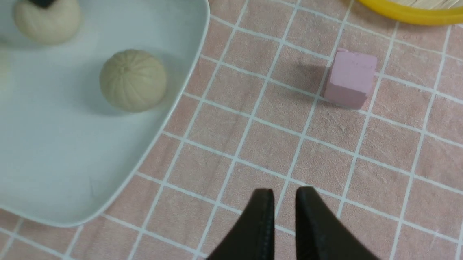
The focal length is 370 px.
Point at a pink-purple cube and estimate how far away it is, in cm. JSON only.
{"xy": [353, 69], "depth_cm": 30.2}
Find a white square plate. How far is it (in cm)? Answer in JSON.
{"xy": [76, 144], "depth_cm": 32.0}
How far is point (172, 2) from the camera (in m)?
0.352
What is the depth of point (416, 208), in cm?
30.2
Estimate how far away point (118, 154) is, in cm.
31.6
